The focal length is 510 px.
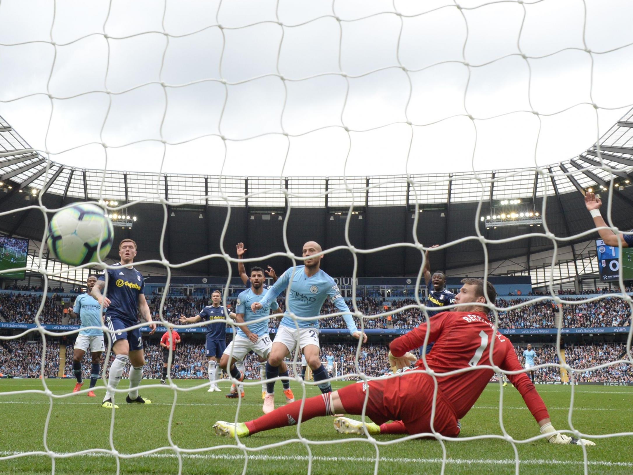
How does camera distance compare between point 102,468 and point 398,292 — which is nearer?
point 102,468

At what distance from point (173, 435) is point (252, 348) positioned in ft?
12.5

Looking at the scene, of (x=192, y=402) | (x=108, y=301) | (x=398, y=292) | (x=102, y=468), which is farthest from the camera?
(x=398, y=292)

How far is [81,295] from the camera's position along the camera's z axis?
9.67 m

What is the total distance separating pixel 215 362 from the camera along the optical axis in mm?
12515

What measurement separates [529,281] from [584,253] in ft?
19.4

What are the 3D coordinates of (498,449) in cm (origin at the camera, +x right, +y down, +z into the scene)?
(124, 145, 349)

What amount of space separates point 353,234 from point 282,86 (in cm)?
3277

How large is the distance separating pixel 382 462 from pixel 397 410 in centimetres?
50

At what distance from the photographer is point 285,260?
40738 mm

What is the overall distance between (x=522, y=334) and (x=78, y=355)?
29.4 meters

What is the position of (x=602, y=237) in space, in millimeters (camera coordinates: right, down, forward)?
(2265, 1, 4040)

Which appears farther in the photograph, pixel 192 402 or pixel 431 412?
pixel 192 402

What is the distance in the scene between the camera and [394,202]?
34.8 m

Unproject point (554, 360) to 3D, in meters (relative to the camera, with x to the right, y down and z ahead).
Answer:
(13.60, 7.03, 29.23)

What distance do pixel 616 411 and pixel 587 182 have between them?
94.8ft

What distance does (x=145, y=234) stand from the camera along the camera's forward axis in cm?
3559

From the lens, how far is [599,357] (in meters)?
30.1

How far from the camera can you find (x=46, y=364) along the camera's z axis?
1171 inches

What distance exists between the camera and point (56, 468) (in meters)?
2.89

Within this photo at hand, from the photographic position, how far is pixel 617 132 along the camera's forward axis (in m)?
25.0

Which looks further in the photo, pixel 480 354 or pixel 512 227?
pixel 512 227

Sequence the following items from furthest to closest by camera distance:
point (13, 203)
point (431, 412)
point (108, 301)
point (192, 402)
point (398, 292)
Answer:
1. point (398, 292)
2. point (13, 203)
3. point (192, 402)
4. point (108, 301)
5. point (431, 412)
